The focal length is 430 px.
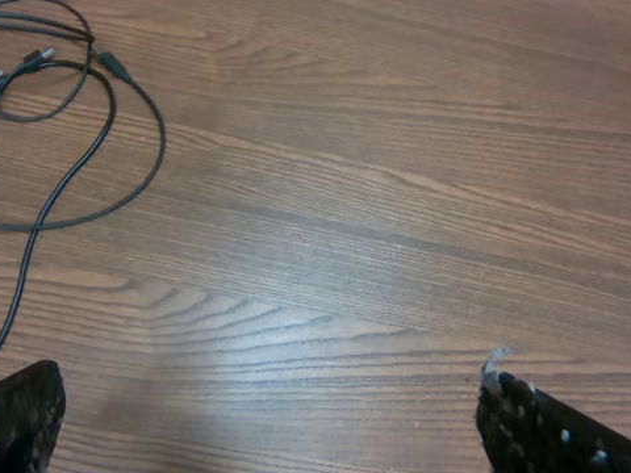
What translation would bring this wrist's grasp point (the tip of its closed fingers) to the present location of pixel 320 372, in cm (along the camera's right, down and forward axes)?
(1.3, 8.5, 28.1)

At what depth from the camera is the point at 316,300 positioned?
1.294ft

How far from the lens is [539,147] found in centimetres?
51.5

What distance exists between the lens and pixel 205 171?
0.408 meters

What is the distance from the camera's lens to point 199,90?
0.434m

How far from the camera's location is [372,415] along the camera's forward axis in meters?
0.375

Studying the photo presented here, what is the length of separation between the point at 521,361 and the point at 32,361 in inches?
17.16

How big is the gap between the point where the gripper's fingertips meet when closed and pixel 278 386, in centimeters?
28.5

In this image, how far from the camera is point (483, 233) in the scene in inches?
18.11

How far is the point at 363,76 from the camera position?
488mm

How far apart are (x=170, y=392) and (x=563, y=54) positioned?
614 millimetres

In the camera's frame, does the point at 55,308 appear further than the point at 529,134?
No

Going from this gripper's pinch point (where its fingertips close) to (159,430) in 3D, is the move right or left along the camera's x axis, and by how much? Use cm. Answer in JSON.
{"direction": "left", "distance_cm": 11.5}

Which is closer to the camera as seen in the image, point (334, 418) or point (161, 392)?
point (161, 392)

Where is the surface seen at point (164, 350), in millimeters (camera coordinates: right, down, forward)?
(-127, 96, 349)

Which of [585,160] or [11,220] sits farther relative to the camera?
[585,160]

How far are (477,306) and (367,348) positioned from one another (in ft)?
0.403

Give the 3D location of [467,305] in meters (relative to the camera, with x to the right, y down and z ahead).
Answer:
(0.147, 0.067, 0.430)

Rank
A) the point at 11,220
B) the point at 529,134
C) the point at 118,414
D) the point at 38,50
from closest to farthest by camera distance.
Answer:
the point at 118,414, the point at 11,220, the point at 38,50, the point at 529,134

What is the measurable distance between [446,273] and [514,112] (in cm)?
22.9

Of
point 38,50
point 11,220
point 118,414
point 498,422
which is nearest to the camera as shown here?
point 498,422

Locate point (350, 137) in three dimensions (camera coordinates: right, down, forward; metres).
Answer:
(0.036, -0.105, 0.459)

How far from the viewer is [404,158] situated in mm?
466

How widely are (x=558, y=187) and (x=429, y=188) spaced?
158 millimetres

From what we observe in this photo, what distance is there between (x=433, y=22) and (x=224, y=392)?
0.490m

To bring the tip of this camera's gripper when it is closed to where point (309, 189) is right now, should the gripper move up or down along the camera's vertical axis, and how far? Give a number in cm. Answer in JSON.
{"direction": "up", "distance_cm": 8.0}

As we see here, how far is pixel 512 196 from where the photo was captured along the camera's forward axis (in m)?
0.484
